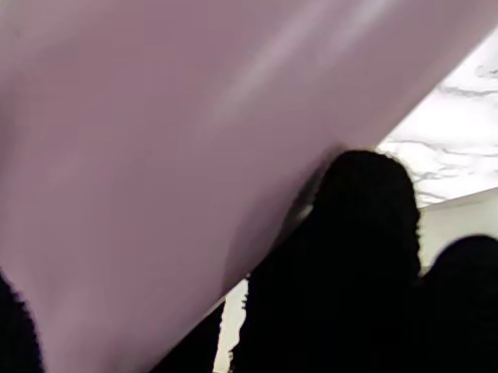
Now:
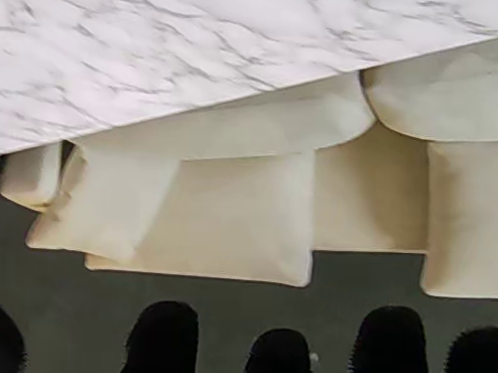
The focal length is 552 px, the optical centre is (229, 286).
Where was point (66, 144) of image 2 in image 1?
hidden
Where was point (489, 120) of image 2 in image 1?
out of view
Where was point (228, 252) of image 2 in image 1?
hidden
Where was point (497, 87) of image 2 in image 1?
out of view
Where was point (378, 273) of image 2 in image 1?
out of view
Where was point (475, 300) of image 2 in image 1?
out of view
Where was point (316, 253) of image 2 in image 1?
out of view
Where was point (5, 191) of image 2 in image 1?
hidden
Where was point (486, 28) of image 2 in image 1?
out of view
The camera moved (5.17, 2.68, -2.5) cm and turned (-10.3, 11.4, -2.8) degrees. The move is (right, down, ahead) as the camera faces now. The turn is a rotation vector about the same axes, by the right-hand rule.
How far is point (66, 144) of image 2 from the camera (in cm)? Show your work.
In image 1: hidden, so can't triangulate
Estimated depth ≈ 78.1 cm
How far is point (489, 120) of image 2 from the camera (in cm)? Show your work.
In image 1: out of view, so can't triangulate
Estimated depth ≈ 49.3 cm
